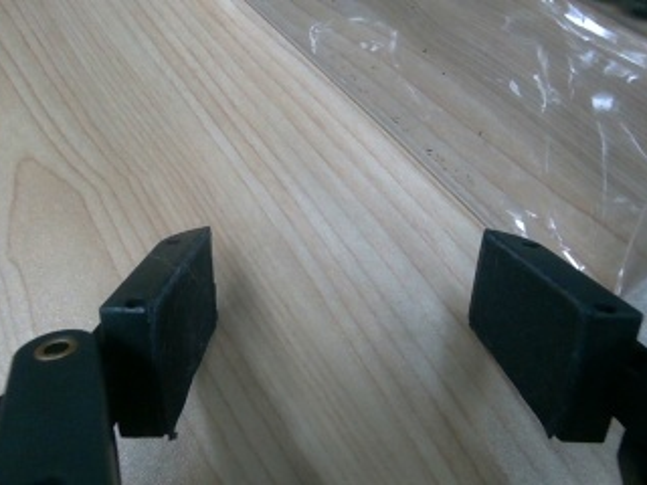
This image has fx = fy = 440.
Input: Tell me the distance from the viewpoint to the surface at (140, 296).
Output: 64 mm
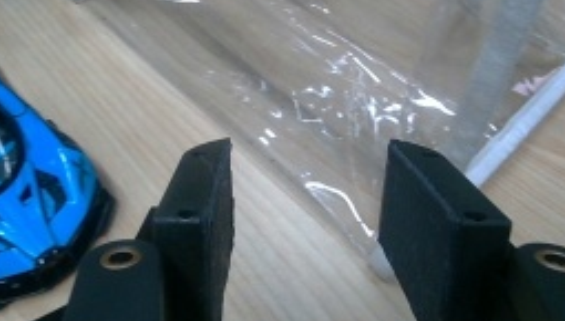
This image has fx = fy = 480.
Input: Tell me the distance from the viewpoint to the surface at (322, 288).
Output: 178 mm
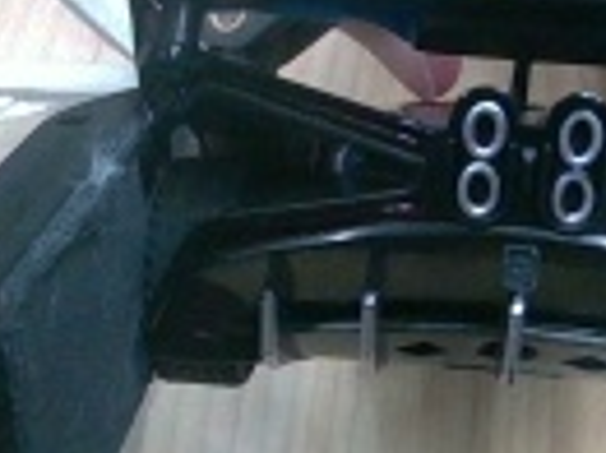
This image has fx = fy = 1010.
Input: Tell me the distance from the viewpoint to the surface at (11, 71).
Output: 263 mm
